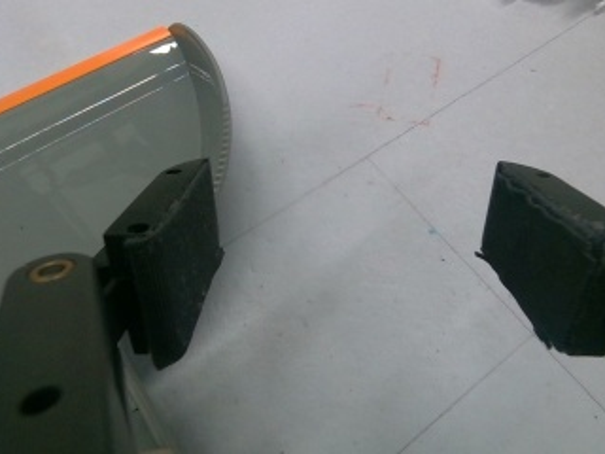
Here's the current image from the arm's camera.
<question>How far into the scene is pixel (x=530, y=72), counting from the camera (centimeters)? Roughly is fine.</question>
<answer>about 19 centimeters</answer>
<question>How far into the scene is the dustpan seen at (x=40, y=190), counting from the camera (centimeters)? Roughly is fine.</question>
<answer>about 18 centimeters</answer>
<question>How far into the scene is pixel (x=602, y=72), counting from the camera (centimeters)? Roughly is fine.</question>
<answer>about 18 centimeters</answer>
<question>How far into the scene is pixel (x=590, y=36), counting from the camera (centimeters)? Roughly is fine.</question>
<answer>about 19 centimeters</answer>
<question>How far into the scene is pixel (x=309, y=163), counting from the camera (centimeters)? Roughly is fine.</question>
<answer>about 18 centimeters</answer>
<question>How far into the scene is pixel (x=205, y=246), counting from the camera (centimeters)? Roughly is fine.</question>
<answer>about 10 centimeters</answer>
